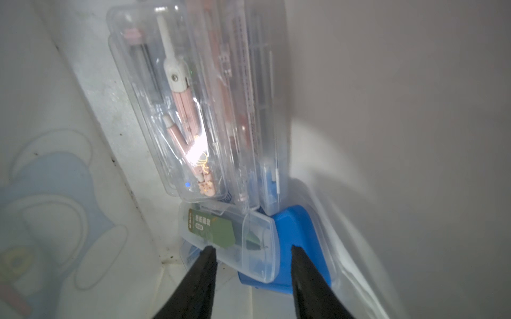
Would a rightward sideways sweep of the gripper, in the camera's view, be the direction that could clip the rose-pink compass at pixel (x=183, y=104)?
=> no
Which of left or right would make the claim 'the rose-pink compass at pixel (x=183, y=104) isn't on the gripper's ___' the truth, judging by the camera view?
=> right
